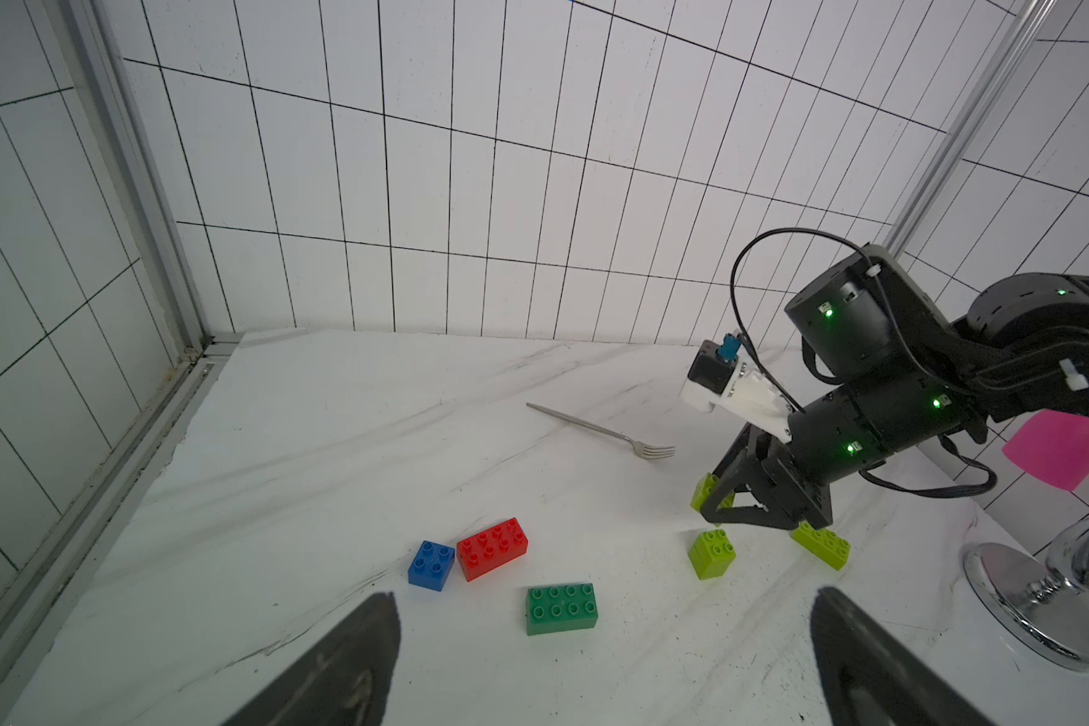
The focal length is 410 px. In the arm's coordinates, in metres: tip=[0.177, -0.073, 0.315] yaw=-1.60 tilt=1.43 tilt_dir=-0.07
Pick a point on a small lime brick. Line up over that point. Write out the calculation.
Small lime brick: at (711, 552)
Where the gripper would land: below the picture
Error right in the picture ≈ 0.194 m
Error up in the picture ≈ 0.205 m
Picture right, in the arm's axes = (cos(yaw), sin(yaw)) = (cos(-1.60), sin(-1.60)) = (-0.029, -1.000)
Picture up, in the arm's axes = (-sin(yaw), cos(yaw)) = (1.000, -0.029)
Move = error right * picture right + error up * picture up = 0.194 * (-0.029, -1.000) + 0.205 * (1.000, -0.029) = (0.199, -0.200) m
New position = tip + move = (0.177, -0.073) + (0.199, -0.200) = (0.376, -0.273) m
Distance to move = sqrt(0.199^2 + (-0.200)^2) = 0.282 m
Lined up already (within 0.02 m)? 0.282 >= 0.02, so no
